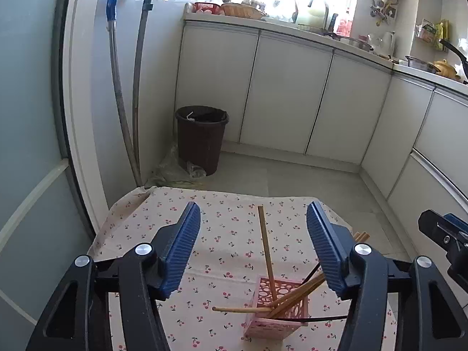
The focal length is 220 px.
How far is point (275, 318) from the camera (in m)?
0.255
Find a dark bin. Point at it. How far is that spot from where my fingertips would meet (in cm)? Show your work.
Where the fingertips would meet: at (254, 209), depth ≈ 13.1 cm
Dark bin: at (200, 136), depth ≈ 95.7 cm
Forward = object depth - fingertip depth = 95.7 - 13.1 = 82.6 cm
Right of the fingertips ≈ -24.2 cm
Down from the fingertips ≈ -10.1 cm
Straight-line distance = sqrt(forward^2 + right^2 + down^2) = sqrt(82.6^2 + (-24.2)^2 + (-10.1)^2) = 86.7 cm
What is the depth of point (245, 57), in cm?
106.1
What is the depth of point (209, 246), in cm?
41.6
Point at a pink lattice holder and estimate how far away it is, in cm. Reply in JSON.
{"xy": [257, 326], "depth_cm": 23.9}
